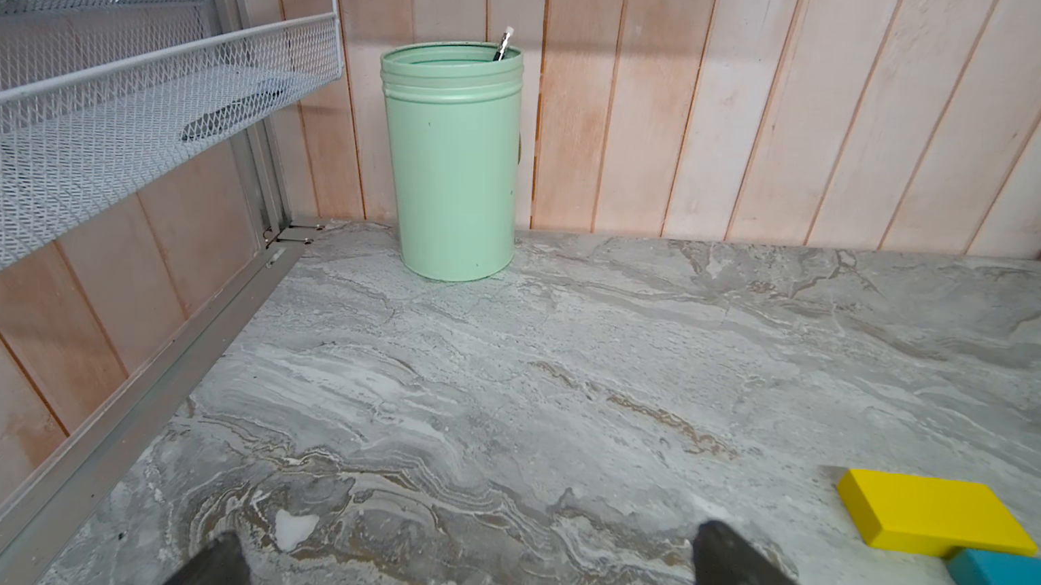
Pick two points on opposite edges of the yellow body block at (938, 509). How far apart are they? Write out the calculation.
True size ≈ 3.5 cm
Edges: (933, 555), (942, 479)
Size in the image = √((942 − 933)² + (555 − 479)²) = 77 px
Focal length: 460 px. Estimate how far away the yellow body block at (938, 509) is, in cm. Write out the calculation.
Depth = focal length × true size / size in the image = 460 × 3.5 / 77 = 20.9 cm
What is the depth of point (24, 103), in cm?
15.3
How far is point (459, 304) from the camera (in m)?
0.365
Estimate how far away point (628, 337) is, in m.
0.331
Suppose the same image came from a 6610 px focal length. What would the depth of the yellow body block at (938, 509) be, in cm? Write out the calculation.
Depth = focal length × true size / size in the image = 6610 × 3.5 / 77 = 300.5 cm
